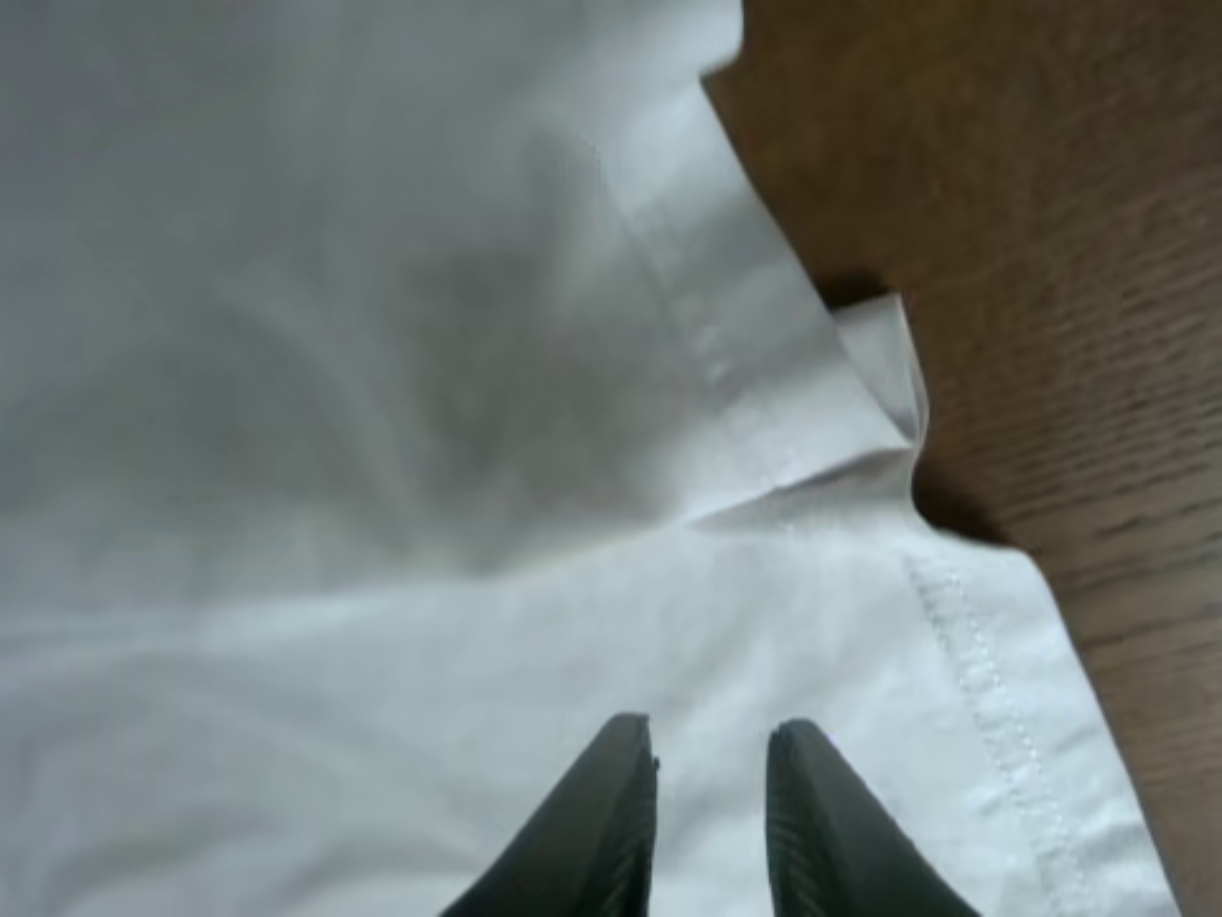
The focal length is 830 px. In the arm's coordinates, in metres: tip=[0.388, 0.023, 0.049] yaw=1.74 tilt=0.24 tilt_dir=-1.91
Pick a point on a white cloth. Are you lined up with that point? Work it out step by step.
White cloth: pixel (413, 441)
Spot straight below the gripper: (774, 556)
Gap right in the image: about -0.069 m
Gap up in the image: about 0.017 m
Image right, in the arm's axes = (cos(yaw), sin(yaw)) = (cos(1.74), sin(1.74)) = (-0.168, 0.986)
Image up, in the arm's axes = (-sin(yaw), cos(yaw)) = (-0.986, -0.168)
Move = gap right * image right + gap up * image up = -0.069 * (-0.168, 0.986) + 0.017 * (-0.986, -0.168) = (-0.005, -0.071) m
Goal = tip + move = (0.388, 0.023) + (-0.005, -0.071) = (0.383, -0.048) m
Length of the move = sqrt((-0.005)^2 + (-0.071)^2) = 0.071 m
Lined up (within 0.02 m)? 0.071 >= 0.02, so no
